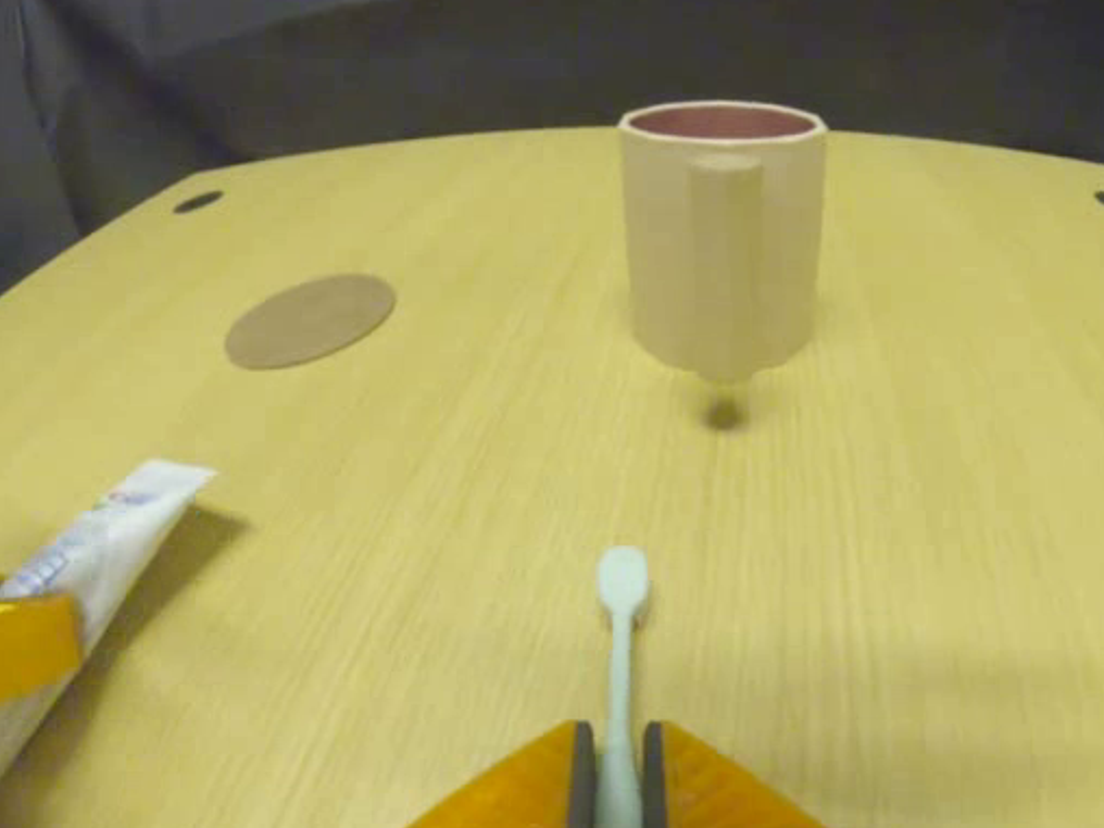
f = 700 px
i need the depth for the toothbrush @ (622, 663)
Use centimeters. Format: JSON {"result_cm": 16.4}
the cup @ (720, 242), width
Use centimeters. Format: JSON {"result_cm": 7.0}
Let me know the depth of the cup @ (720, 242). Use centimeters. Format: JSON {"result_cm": 20.2}
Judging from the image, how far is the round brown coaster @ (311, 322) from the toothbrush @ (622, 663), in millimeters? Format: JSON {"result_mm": 267}
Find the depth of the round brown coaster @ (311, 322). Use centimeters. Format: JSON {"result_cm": 33.0}
